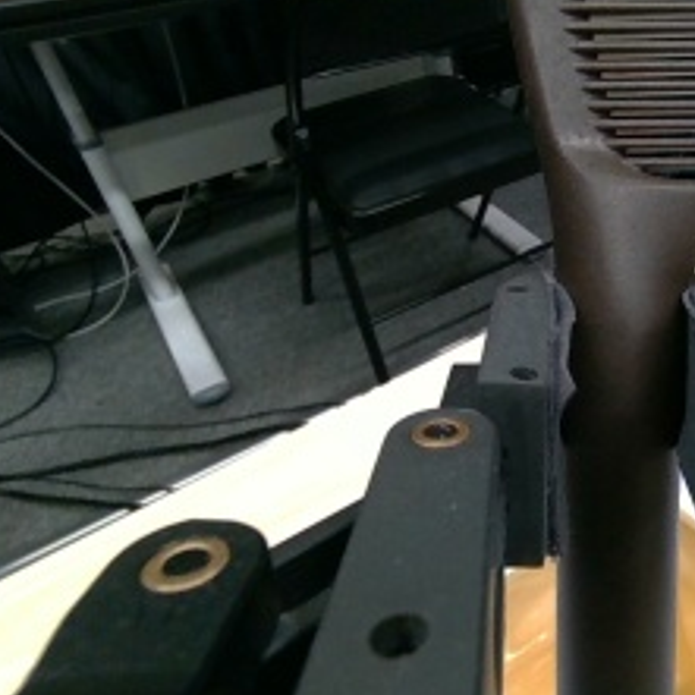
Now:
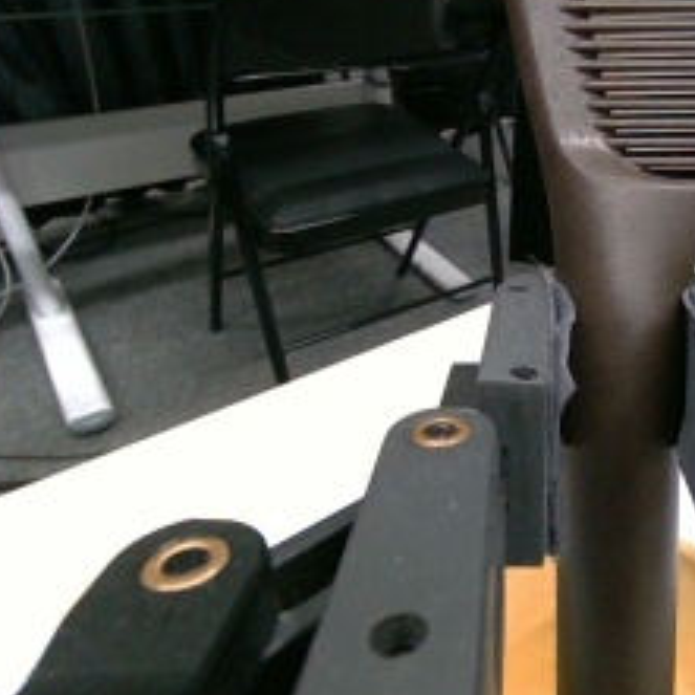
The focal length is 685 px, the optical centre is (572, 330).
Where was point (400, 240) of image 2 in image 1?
[471, 205]
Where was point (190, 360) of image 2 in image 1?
[288, 332]
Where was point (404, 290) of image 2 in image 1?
[476, 253]
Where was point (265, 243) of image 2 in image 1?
[348, 224]
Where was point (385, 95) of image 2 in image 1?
[446, 66]
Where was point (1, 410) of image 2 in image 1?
[135, 385]
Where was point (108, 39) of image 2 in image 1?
[188, 35]
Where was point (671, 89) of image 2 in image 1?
moved
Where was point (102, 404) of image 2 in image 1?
[217, 377]
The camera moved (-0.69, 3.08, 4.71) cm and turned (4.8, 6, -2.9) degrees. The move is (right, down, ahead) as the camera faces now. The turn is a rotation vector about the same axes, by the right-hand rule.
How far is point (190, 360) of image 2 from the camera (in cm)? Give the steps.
Match in image 1: (288, 332)
Lens distortion: small
Without the rotation = (288, 332) rotated by (-4.8, -6, 2.9) degrees = (198, 374)
Disparity in y = 374 − 360 = 14 px
Pixels from centre = 374 − 330 = 44 px
Depth = (focal length × move down − pixels from centre × move ahead) / disparity = (685 × 3.08 − 44 × 4.71) / 14 = (2109.8 − 207.24) / 14 = 1902.56 / 14 = 135.9 cm
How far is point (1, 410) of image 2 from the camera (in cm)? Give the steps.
Match in image 1: (135, 385)
Lens distortion: too large to triangulate
Depth by eye ≈ 118.5 cm
